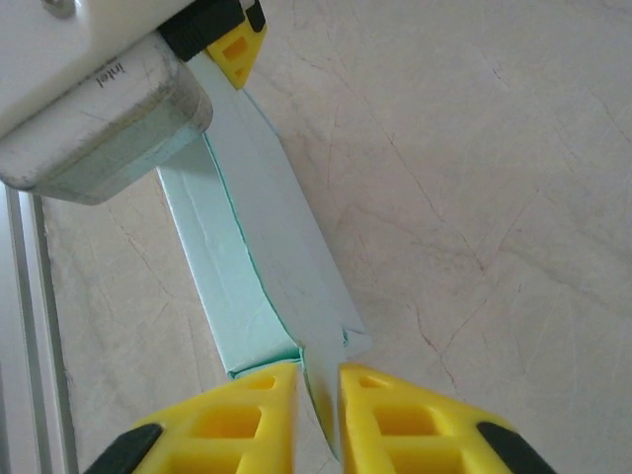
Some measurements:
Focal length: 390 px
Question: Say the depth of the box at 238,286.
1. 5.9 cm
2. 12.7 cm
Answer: 2

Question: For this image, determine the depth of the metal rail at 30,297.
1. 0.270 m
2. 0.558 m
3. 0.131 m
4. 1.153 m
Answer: 1

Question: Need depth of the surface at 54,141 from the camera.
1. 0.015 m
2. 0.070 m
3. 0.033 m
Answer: 2

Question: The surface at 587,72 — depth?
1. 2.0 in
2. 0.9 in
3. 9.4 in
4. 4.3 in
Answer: 3

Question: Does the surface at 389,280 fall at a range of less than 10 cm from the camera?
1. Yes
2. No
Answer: 2

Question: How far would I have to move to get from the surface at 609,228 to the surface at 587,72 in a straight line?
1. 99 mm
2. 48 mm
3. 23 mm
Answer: 1

